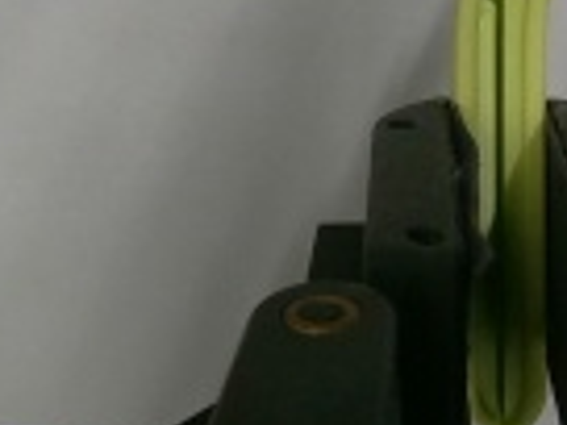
[INFO] dist the lime-green plastic clip near 514,118 to the spot at 281,47: 0.063 m
[INFO] proximity winner the spot at 131,14 vs the lime-green plastic clip near 514,118: the lime-green plastic clip near 514,118
[INFO] the spot at 231,85 depth beyond the spot at 431,293: 0.068 m
[INFO] depth at the spot at 106,339: 0.144 m
[INFO] farther from lens, the spot at 281,47 or the spot at 539,247: the spot at 281,47
[INFO] depth of the spot at 293,222: 0.139 m
